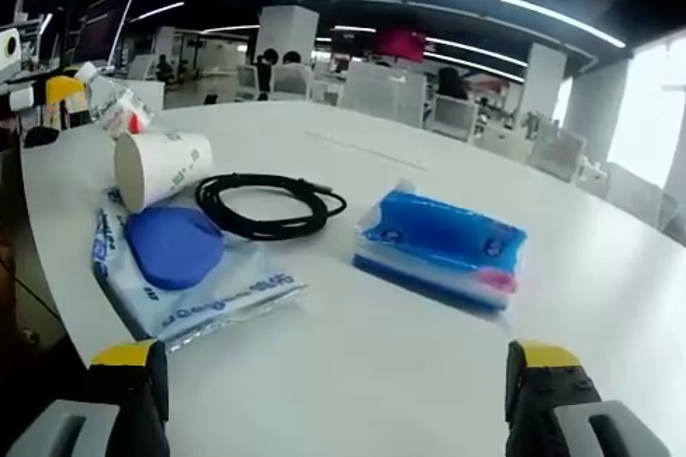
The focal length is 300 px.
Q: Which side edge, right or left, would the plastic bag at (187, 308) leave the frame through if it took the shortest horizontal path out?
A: left
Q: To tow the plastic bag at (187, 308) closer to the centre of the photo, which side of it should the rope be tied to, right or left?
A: right
